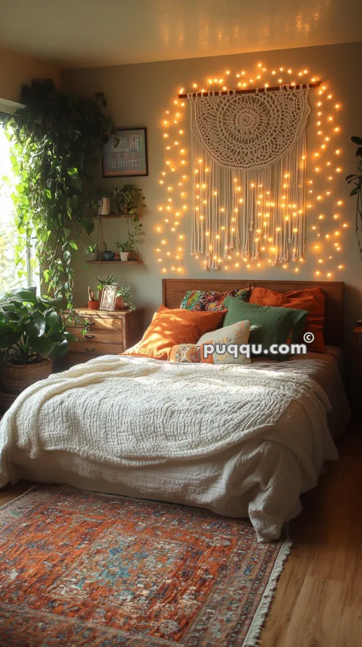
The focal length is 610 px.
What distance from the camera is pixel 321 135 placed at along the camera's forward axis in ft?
14.4

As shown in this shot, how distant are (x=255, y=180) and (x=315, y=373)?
172 cm

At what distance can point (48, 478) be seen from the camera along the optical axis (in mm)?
3297

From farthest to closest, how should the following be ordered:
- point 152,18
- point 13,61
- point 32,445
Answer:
point 13,61 → point 152,18 → point 32,445

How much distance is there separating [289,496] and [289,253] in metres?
2.32

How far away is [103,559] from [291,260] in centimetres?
278

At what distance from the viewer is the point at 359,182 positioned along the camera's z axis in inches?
170

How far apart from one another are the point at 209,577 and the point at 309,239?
9.22ft

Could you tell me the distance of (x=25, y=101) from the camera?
4.56 metres

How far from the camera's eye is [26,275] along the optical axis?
4895 mm

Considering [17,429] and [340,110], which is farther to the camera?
[340,110]

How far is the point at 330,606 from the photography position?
221 cm

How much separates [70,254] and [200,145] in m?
1.35

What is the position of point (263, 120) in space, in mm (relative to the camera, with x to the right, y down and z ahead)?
(617, -1508, 4508)

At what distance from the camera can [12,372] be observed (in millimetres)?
4395

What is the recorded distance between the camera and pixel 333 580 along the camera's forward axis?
2379 millimetres

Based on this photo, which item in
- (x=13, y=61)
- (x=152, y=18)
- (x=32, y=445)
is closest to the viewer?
(x=32, y=445)

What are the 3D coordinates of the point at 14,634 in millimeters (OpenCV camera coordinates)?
(-570, 1061, 2070)

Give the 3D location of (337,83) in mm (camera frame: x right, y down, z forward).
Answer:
(1114, -1705, 4309)

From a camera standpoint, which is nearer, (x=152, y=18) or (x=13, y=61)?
(x=152, y=18)

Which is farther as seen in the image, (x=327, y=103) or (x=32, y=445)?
(x=327, y=103)

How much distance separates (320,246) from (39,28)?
243cm

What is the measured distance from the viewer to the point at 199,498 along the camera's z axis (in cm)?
289
